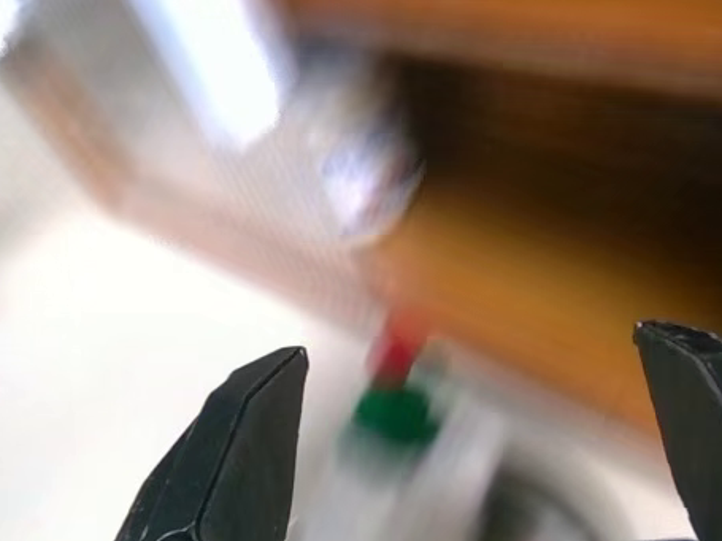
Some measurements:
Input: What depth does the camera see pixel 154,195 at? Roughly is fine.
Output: Approx. 41 centimeters
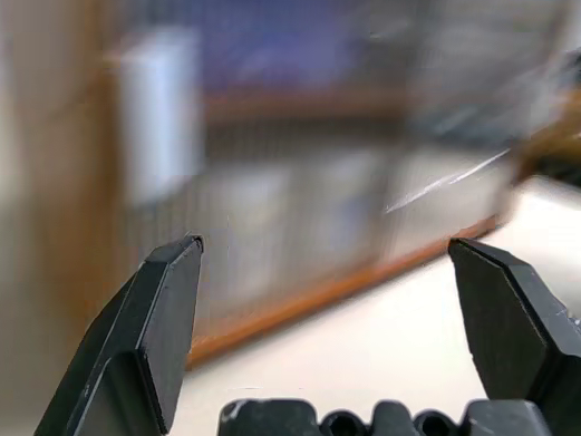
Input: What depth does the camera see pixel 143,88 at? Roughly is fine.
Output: Approx. 17 centimeters
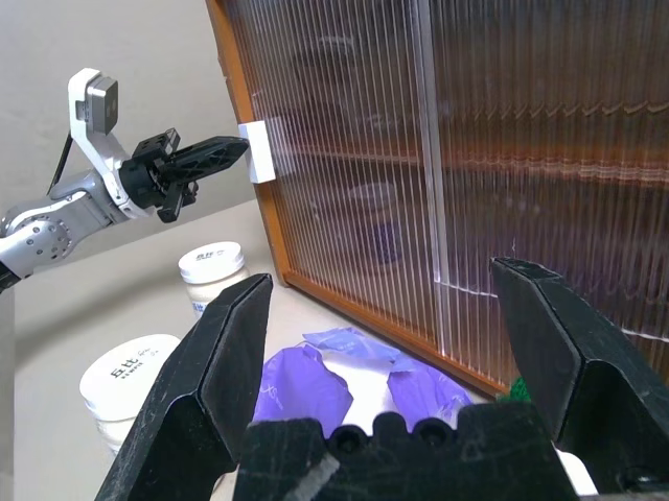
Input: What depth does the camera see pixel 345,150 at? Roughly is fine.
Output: Approx. 30 centimeters
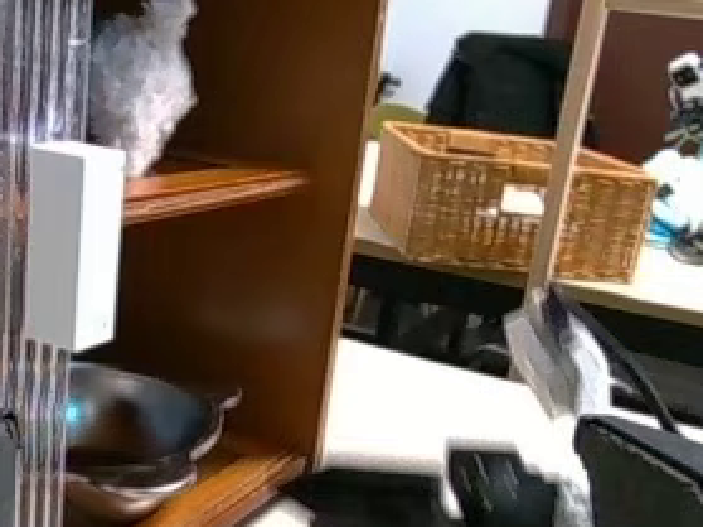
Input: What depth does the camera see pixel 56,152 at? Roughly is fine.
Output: Approx. 28 centimeters
